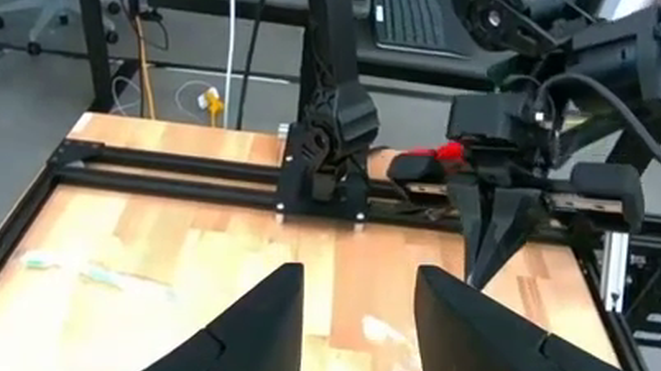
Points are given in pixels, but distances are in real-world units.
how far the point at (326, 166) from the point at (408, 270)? 16.8 cm.
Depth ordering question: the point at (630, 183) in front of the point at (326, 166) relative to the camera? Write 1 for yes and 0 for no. 1
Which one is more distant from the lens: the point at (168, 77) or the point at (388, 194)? The point at (168, 77).
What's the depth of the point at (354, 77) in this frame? 63.8 cm.
